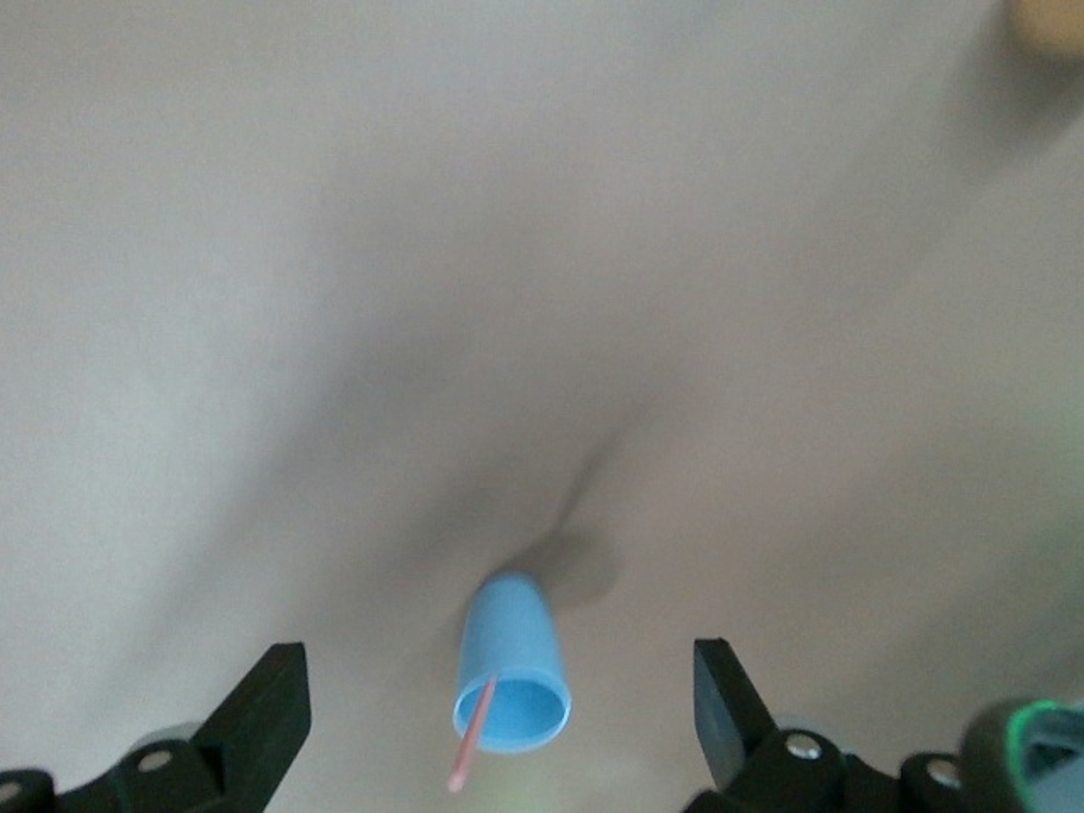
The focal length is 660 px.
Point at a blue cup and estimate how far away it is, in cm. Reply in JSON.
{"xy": [510, 636], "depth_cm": 44.8}
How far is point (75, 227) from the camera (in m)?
0.36
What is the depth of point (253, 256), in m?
0.38
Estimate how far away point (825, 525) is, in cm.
52.0
